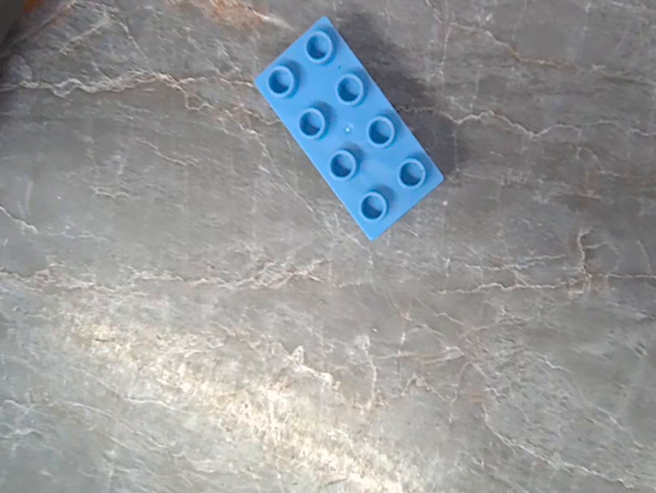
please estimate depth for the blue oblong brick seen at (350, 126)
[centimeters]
Looks like 18.4 centimeters.

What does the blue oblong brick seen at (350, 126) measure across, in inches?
1.2 inches or so.

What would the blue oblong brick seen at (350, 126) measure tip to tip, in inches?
I'd guess 2.5 inches.

